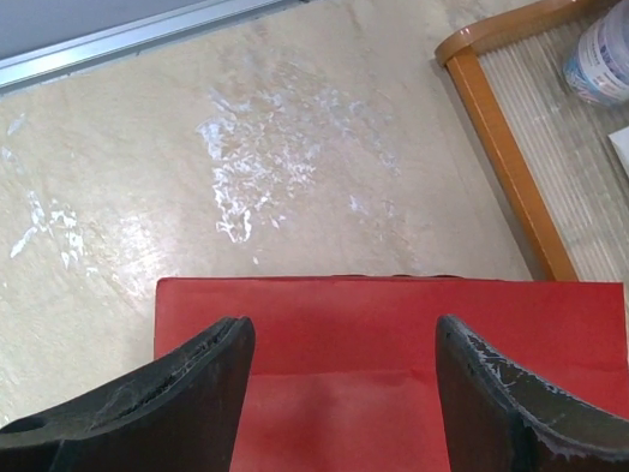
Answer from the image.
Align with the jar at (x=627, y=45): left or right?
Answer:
right
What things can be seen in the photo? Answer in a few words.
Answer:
Black gripper fingers, red object, beige surface with shiny patches, brown-edged tray or shelf, clear plastic container, metal-trimmed grey panel
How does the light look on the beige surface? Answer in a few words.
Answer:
Bright, with shiny white reflections
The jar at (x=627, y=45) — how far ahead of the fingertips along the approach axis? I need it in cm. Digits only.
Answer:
21.8
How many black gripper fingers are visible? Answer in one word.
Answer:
Two
